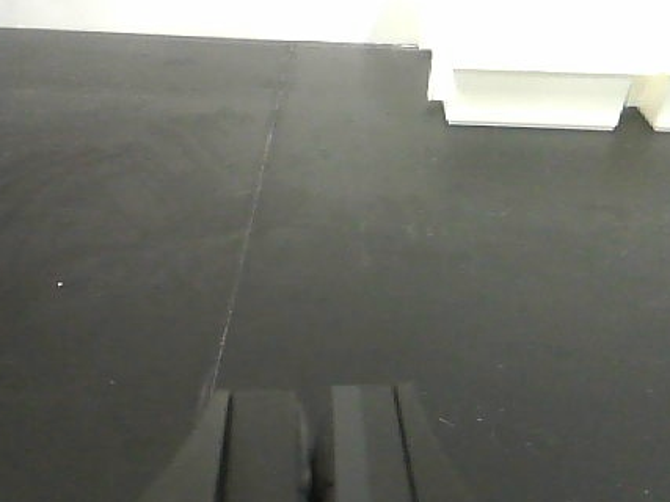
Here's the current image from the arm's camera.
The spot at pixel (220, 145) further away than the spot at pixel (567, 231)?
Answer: yep
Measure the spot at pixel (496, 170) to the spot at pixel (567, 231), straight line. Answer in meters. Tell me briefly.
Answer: 0.085 m
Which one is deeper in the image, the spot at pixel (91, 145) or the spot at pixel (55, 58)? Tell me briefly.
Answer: The spot at pixel (55, 58) is further.
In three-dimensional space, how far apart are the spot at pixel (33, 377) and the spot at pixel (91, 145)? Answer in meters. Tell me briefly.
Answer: 0.253 m
